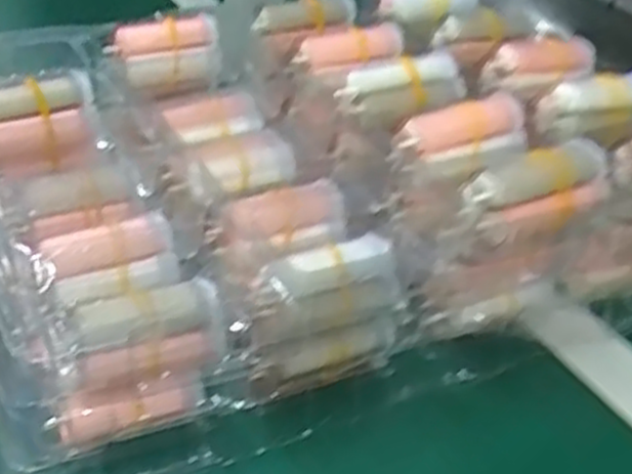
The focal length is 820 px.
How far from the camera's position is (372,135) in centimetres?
44.6

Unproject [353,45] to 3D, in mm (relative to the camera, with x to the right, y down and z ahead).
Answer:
(21, -110, 477)

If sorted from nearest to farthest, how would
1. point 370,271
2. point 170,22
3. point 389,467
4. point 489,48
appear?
point 370,271, point 389,467, point 170,22, point 489,48

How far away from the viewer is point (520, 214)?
374mm

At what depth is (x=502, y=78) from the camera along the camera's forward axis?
49.3cm

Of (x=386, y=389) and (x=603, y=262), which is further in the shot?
(x=603, y=262)

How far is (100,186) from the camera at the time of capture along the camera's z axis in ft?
1.28

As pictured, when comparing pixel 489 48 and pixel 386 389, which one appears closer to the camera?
pixel 386 389

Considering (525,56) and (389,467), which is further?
(525,56)

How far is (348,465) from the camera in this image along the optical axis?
0.40 m

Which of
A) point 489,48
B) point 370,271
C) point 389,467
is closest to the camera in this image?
point 370,271

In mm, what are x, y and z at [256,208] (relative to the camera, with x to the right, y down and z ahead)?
(-29, -14, 393)

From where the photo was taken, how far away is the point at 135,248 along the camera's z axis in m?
0.36

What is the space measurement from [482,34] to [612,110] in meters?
0.10

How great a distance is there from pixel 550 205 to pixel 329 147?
0.13 metres

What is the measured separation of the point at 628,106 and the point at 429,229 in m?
0.14

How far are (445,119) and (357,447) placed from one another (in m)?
0.17

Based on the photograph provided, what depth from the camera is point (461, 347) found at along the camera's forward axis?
0.42 m

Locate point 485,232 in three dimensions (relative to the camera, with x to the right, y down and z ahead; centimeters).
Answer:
(7.3, -0.2, 37.5)

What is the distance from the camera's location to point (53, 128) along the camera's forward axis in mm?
389

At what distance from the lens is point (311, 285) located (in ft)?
1.17

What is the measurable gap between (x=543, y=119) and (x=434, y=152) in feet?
0.31

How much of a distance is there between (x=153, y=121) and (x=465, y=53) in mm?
200
